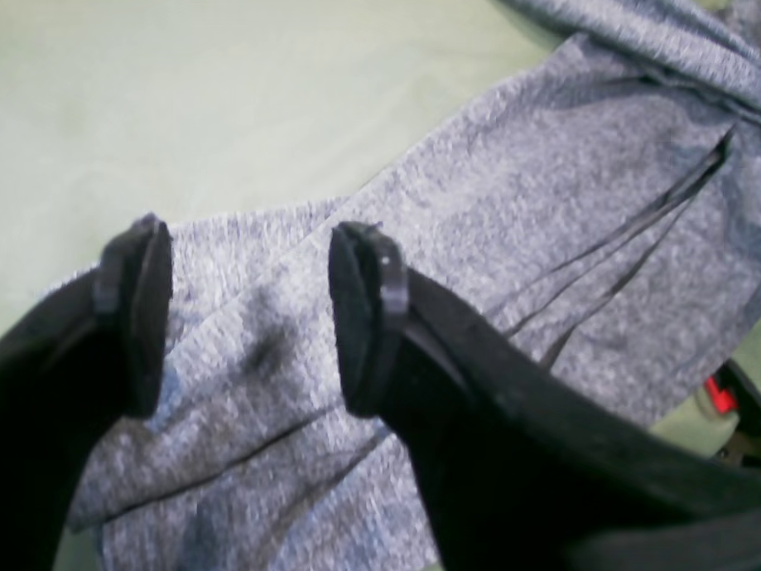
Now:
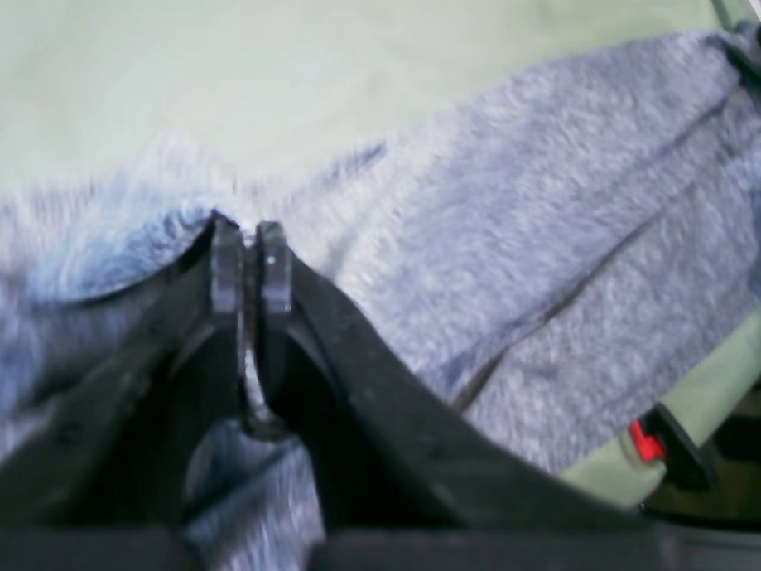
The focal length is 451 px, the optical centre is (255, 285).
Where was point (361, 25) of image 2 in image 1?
[402, 42]
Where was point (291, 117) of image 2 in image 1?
[349, 140]
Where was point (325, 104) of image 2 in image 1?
[378, 123]
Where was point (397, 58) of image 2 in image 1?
[439, 67]
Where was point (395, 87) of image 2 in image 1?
[441, 95]
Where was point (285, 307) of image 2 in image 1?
moved
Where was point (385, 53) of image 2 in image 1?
[428, 64]
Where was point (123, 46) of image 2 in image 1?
[200, 103]
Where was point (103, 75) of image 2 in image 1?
[187, 131]
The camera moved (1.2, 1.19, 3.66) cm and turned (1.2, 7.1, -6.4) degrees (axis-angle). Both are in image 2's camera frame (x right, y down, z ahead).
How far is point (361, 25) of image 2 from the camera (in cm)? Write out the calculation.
Same point in image 1: (402, 42)
Lens distortion: small
Corrected for the turn = (402, 42) rotated by (-1.2, -7.1, 6.4) degrees = (365, 76)
Shift in y = 76 - 25 = 51 px
Pixels from centre = 76 - 285 = -209 px
Depth = (focal length · move down - pixels from centre · move ahead) / shift = (451 · 1.19 - (-209) · 3.66) / 51 = (536.69 - (-764.94)) / 51 = 1301.63 / 51 = 25.5 cm
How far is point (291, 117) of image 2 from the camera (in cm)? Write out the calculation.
Same point in image 1: (349, 140)
Lens distortion: small
Corrected for the turn = (349, 140) rotated by (-1.2, -7.1, 6.4) degrees = (306, 161)
Shift in y = 161 - 117 = 44 px
Pixels from centre = 161 - 285 = -124 px
Depth = (focal length · move down - pixels from centre · move ahead) / shift = (451 · 1.19 - (-124) · 3.66) / 44 = (536.69 - (-453.84)) / 44 = 990.53 / 44 = 22.5 cm
